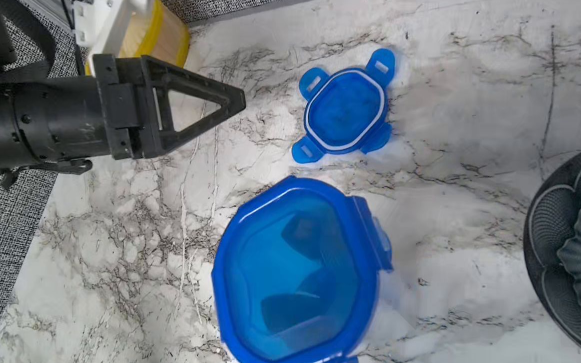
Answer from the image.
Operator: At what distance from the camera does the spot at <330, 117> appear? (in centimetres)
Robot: 35.1
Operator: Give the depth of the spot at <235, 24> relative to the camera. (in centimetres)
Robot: 49.6
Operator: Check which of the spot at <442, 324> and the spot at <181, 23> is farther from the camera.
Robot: spot at <181, 23>
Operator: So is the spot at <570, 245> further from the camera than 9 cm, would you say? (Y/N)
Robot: Y
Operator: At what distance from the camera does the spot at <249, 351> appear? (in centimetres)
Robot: 14.7
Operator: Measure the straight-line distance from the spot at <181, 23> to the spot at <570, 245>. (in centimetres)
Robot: 54.1
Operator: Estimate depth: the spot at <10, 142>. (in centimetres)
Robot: 21.6
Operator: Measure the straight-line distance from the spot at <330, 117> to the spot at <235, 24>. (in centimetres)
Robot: 23.8
